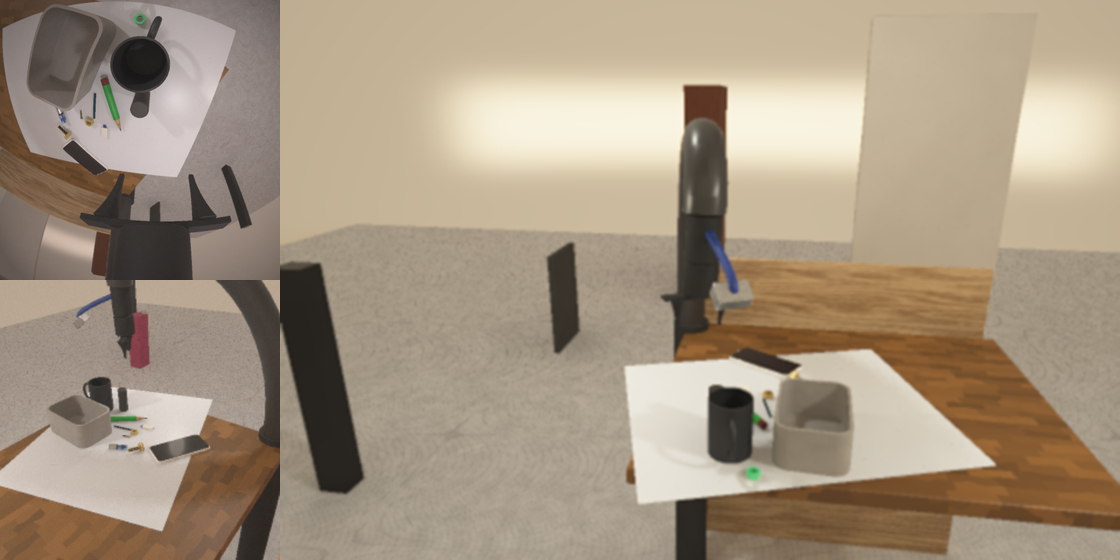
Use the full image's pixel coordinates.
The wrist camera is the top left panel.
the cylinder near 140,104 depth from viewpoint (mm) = 212
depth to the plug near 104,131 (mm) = 342
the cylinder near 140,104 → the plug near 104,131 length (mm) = 161
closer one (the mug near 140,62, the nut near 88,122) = mug
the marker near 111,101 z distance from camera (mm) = 278
